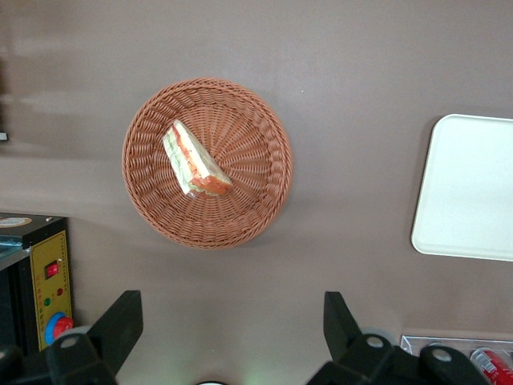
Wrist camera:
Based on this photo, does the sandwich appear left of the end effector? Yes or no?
Yes

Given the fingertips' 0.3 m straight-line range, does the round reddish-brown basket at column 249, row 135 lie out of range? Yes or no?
Yes

